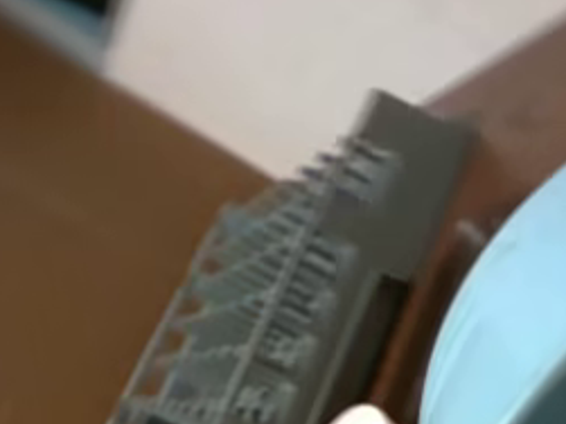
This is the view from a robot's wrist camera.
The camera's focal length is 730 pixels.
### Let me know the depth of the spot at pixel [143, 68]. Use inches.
Approximately 44.3 in

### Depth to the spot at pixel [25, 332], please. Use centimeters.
Approximately 111.1 cm

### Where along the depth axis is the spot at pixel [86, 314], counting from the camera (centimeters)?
Approximately 113.6 cm

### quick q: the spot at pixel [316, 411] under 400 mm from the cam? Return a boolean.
False

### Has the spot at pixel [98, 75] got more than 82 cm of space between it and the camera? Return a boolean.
True

